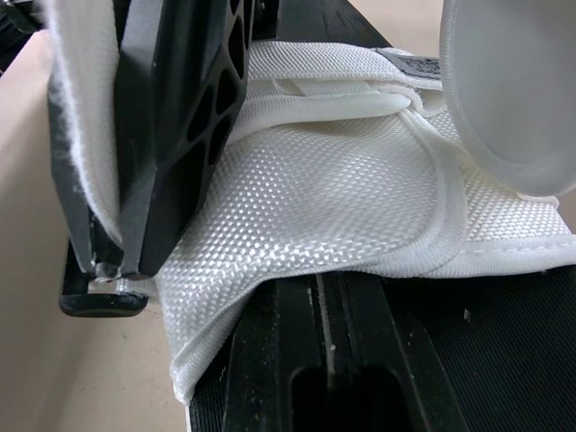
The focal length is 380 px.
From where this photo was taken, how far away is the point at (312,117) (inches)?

Roughly 3.6 inches.

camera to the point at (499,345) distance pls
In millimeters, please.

It's 84 millimeters away.

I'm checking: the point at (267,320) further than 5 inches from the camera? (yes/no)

no

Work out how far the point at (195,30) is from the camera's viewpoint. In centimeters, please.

I'd estimate 6.4 centimeters.

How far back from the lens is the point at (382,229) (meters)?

Approximately 0.071 meters.

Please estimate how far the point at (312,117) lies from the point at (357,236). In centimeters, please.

About 3.7 centimeters, straight-line.

